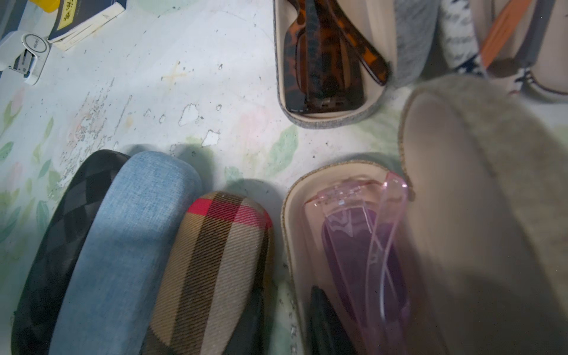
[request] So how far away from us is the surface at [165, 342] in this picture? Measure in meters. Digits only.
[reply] 0.096
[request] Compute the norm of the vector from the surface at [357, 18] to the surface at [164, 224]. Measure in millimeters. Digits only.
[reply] 156
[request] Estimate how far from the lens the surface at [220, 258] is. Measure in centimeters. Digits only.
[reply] 10.0
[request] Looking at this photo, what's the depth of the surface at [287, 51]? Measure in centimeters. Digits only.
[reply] 12.2
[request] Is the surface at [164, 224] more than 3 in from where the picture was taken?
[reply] yes
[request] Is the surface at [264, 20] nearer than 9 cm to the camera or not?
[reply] no
